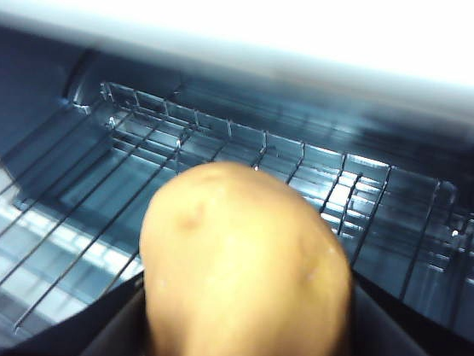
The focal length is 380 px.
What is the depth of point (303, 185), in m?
0.293
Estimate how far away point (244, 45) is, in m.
0.075
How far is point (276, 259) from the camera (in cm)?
9.0
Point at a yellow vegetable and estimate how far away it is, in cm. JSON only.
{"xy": [248, 283], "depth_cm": 8.7}
